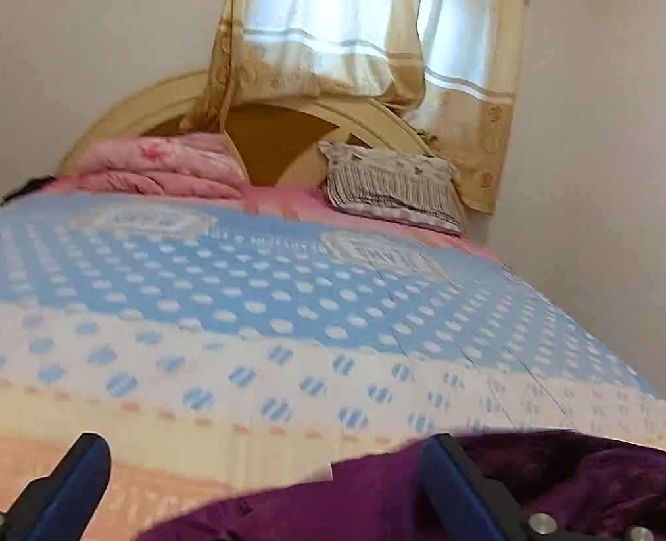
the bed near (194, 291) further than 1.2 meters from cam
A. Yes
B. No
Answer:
B
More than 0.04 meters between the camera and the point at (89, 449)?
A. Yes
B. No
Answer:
A
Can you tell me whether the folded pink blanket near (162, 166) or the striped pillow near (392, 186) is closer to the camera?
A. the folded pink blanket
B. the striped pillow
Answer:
A
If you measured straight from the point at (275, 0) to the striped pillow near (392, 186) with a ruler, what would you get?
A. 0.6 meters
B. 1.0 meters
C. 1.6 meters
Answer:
B
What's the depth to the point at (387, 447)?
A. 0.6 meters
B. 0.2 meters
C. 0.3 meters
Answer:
C
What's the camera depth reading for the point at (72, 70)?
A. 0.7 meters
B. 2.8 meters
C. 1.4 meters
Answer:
C
